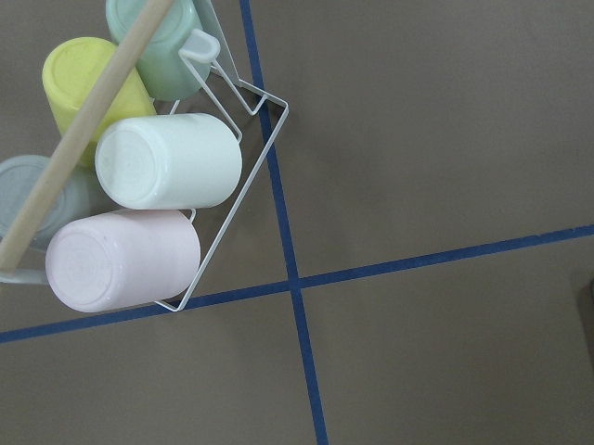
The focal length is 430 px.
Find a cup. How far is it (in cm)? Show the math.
Location: (121, 259)
Edge pixels: (47, 273), (199, 243)
Span in the image = sqrt((199 - 47)^2 + (273 - 243)^2) = 155 px
Physical span: about 10.0 cm
Depth = focal length * physical span / span in the image = 430 * 10.0 / 155 = 27.7 cm
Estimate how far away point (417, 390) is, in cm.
39.3
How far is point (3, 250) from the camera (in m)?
0.250
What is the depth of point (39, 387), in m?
0.410
